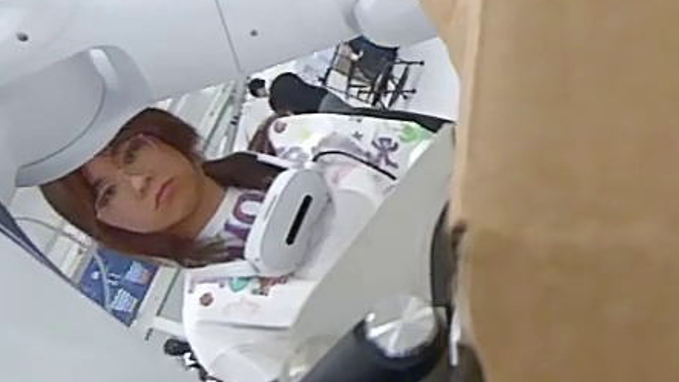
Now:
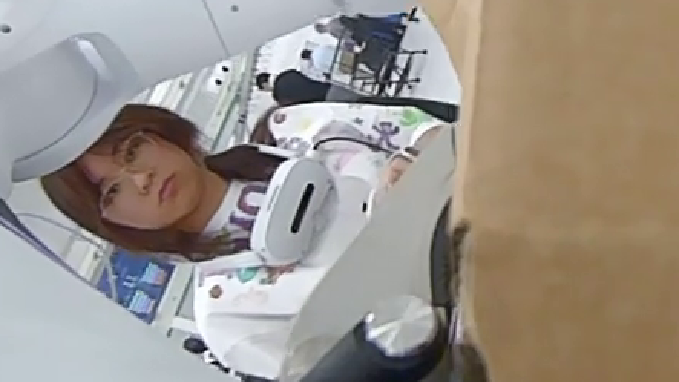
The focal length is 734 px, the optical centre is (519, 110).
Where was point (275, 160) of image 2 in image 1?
[273, 169]
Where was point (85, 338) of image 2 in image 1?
[83, 353]
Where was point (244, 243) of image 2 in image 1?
[238, 251]
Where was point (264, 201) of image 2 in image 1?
[260, 211]
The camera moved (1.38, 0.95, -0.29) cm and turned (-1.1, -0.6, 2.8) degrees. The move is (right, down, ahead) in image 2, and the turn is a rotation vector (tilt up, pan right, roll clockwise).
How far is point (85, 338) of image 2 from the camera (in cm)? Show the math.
Same point in image 1: (83, 353)
Lens distortion: too large to triangulate
Estimated depth ≈ 37.8 cm
